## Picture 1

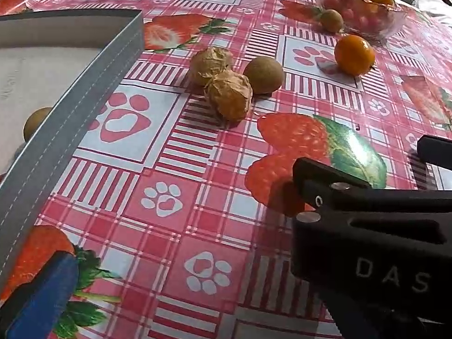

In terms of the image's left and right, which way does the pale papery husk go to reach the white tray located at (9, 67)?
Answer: left
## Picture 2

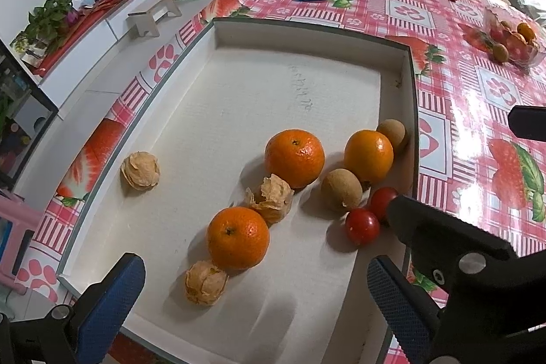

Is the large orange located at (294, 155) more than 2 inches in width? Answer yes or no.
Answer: no
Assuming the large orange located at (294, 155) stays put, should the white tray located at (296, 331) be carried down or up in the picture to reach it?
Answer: up
